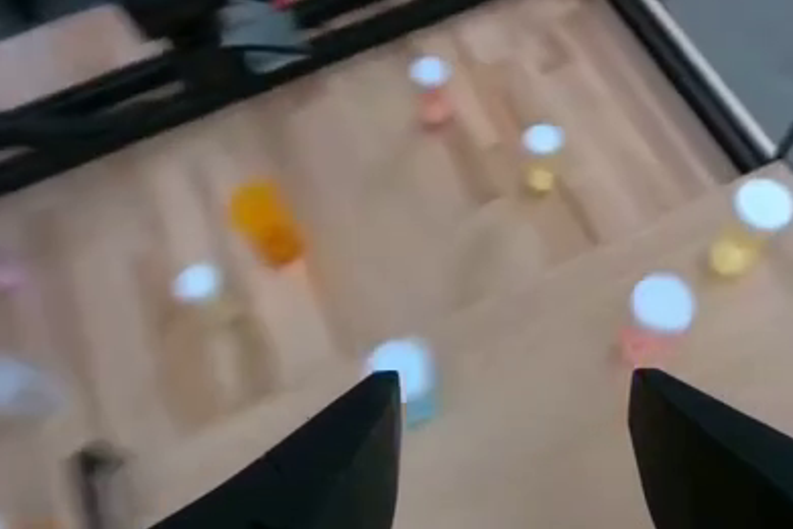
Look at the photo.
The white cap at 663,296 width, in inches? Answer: 1.1
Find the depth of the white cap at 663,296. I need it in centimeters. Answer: 28.8
